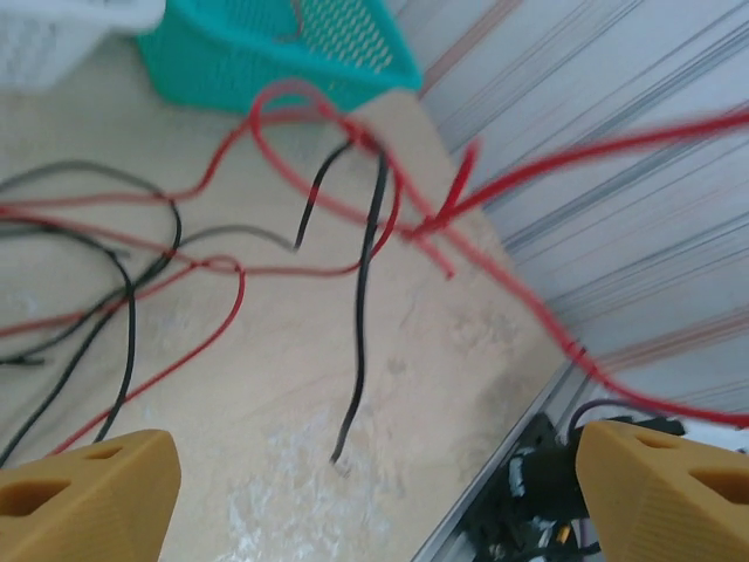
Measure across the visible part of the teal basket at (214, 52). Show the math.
Physical size ≈ 24.6 cm
Opposite edges: (143, 56), (411, 56)
Apparent size = 411 - 143 = 268 px
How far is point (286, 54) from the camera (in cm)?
31.6
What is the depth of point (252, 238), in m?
0.363
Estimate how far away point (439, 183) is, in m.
0.610
